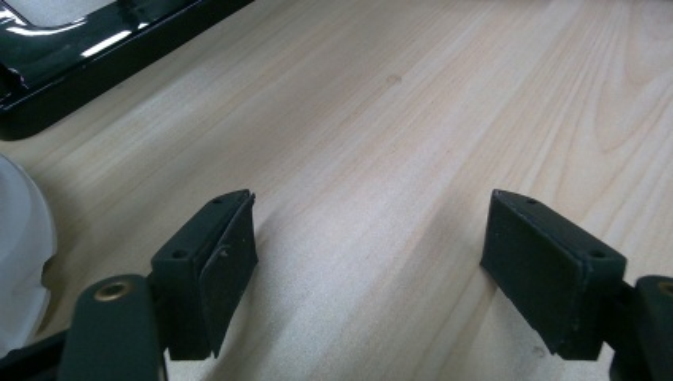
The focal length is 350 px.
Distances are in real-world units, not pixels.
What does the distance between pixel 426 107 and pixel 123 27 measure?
12.8 centimetres

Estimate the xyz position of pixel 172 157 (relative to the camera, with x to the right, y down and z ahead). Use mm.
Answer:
(-59, -12, 123)

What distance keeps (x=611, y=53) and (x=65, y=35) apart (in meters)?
0.23

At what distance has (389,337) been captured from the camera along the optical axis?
94mm

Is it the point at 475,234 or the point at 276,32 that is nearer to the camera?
the point at 475,234

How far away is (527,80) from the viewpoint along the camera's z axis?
0.14m

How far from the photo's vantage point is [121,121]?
0.13 metres

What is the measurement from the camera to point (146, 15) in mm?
144

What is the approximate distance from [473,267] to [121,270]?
0.11 meters

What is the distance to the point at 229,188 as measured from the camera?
117mm

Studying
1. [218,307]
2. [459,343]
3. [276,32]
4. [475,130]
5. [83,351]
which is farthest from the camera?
[276,32]

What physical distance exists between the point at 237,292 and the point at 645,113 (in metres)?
0.17

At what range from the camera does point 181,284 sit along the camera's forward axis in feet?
0.20

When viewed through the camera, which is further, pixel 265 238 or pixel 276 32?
pixel 276 32

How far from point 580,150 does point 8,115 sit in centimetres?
20.4

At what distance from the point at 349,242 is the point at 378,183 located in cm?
2.4

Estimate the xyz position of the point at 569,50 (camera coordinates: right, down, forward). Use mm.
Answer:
(105, -64, 154)

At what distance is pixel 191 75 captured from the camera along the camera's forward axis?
14.4cm

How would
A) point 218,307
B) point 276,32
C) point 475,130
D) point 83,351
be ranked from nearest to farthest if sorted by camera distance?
point 83,351 → point 218,307 → point 475,130 → point 276,32

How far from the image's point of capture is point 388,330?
9.5 centimetres

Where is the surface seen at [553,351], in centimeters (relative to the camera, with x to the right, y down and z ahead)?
(4.1, 3.1, 6.5)

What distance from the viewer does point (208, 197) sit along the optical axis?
115mm

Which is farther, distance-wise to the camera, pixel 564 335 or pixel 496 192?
pixel 496 192
